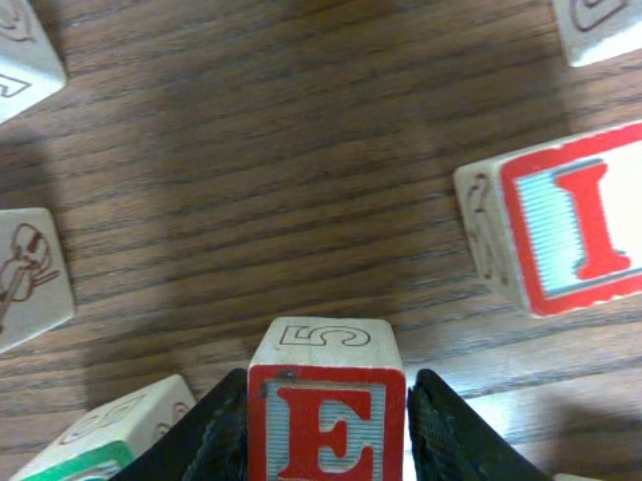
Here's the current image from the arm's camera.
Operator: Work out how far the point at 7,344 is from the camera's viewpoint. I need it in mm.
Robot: 91mm
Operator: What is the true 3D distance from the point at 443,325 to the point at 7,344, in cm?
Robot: 10cm
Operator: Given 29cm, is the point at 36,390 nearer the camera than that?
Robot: Yes
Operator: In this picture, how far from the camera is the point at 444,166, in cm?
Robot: 10cm
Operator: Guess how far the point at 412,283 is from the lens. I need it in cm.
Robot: 11cm
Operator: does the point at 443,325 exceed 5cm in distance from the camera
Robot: Yes
